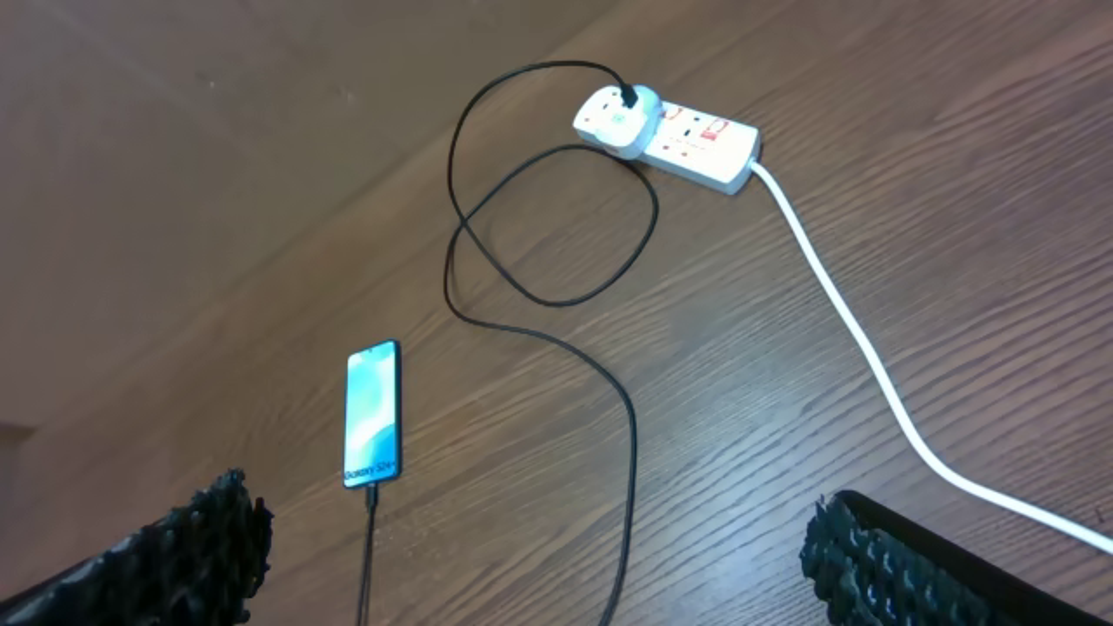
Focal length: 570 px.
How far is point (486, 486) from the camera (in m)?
0.54
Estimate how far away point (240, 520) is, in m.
0.09
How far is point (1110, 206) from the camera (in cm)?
40.3
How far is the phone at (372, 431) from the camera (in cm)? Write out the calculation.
True span ≈ 15.5 cm
Edge pixels: (372, 346), (372, 482)
Span in the image = 482 - 346 = 136 px
Distance from the camera = focal length * true span / span in the image = 570 * 15.5 / 136 = 65.0 cm
